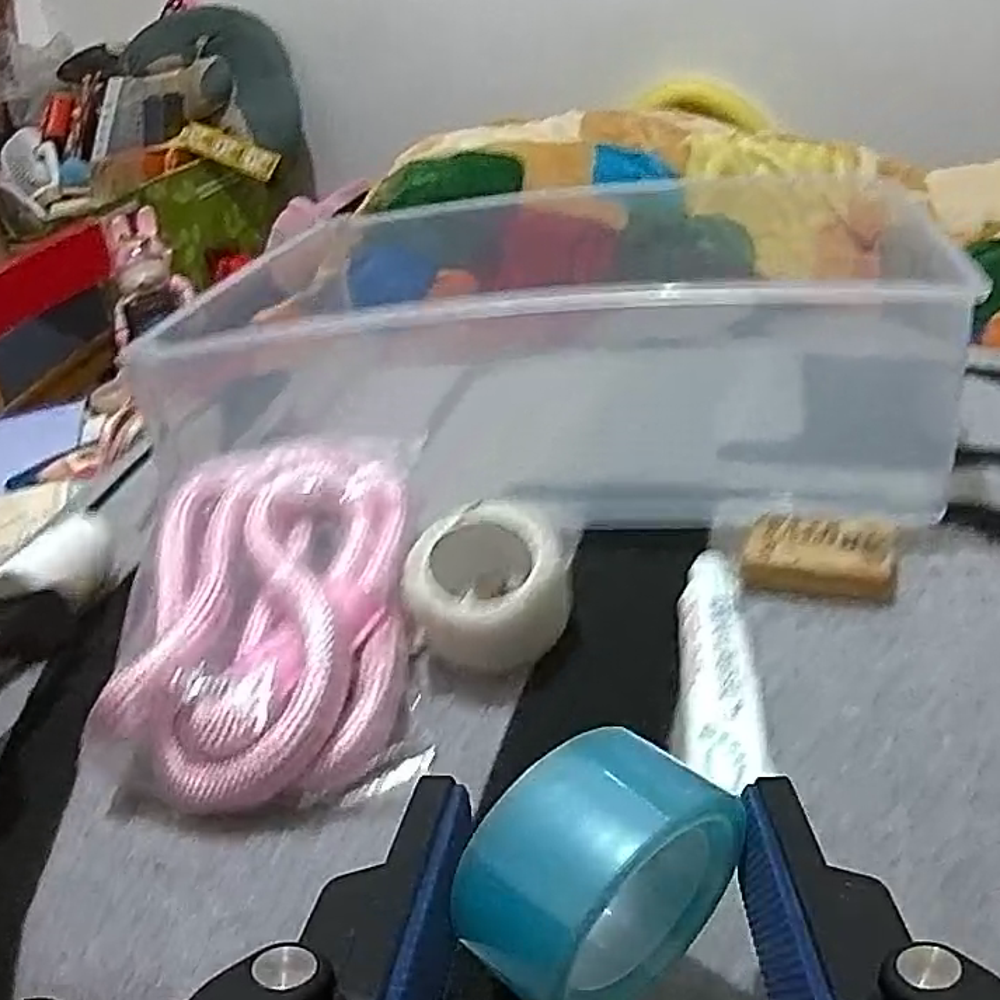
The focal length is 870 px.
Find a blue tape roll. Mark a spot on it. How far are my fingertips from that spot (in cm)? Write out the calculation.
Where the fingertips would meet: at (598, 831), depth: about 12.9 cm
Blue tape roll: at (600, 860), depth: about 9.6 cm
Forward = object depth - fingertip depth = 9.6 - 12.9 = -3.3 cm
Right of the fingertips: about 0.0 cm
Down from the fingertips: about -0.6 cm
Total distance = sqrt(forward^2 + right^2 + down^2) = sqrt((-3.3)^2 + 0.0^2 + (-0.6)^2) = 3.4 cm
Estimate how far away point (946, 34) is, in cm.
130.6
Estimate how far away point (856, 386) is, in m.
0.218
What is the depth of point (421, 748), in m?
0.195
